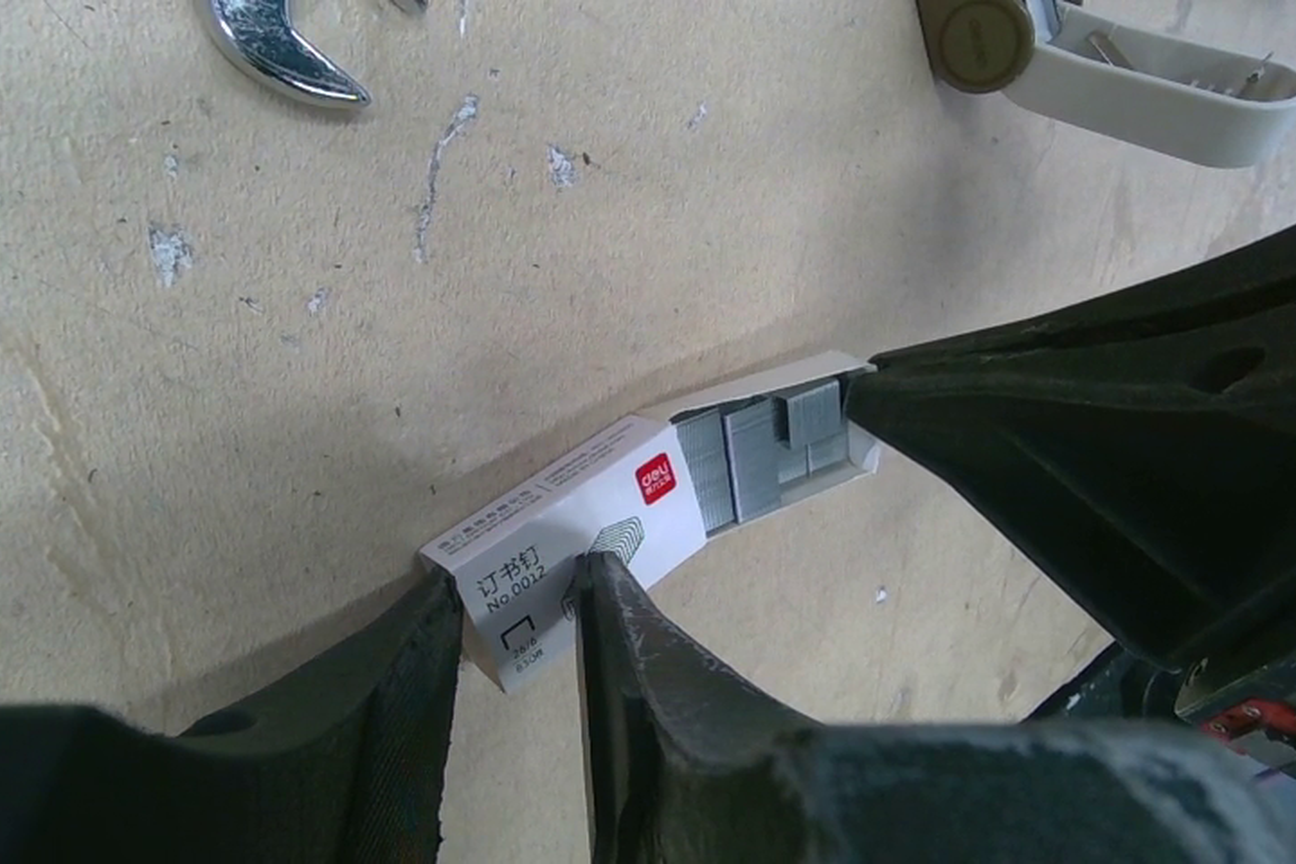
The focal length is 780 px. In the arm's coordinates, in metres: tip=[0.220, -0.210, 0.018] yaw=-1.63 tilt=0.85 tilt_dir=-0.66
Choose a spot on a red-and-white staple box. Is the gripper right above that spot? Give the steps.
Red-and-white staple box: pixel (591, 531)
Where the gripper would land: (531, 570)
Gap right in the image ≈ 0.010 m
Gap up in the image ≈ 0.008 m
Image right, in the arm's axes = (cos(yaw), sin(yaw)) = (cos(-1.63), sin(-1.63)) = (-0.059, -0.998)
Image up, in the arm's axes = (-sin(yaw), cos(yaw)) = (0.998, -0.059)
Move = gap right × image right + gap up × image up = 0.010 × (-0.059, -0.998) + 0.008 × (0.998, -0.059) = (0.007, -0.010) m
Target = tip + move = (0.220, -0.210) + (0.007, -0.010) = (0.227, -0.220) m
Distance to move = √(0.007² + (-0.010)²) = 0.012 m
Lined up (within 0.02 m)? 0.012 < 0.02, so yes
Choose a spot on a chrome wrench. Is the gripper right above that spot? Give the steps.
Chrome wrench: pixel (279, 45)
Where the gripper would land: (531, 570)
Gap right in the image ≈ -0.042 m
Gap up in the image ≈ 0.087 m
Image right, in the arm's axes = (cos(yaw), sin(yaw)) = (cos(-1.63), sin(-1.63)) = (-0.059, -0.998)
Image up, in the arm's axes = (-sin(yaw), cos(yaw)) = (0.998, -0.059)
Move = gap right × image right + gap up × image up = -0.042 × (-0.059, -0.998) + 0.087 × (0.998, -0.059) = (0.089, 0.037) m
Target = tip + move = (0.220, -0.210) + (0.089, 0.037) = (0.309, -0.173) m
Distance to move = √(0.089² + 0.037²) = 0.096 m
Lined up (within 0.02 m)? 0.096 ≥ 0.02, so no
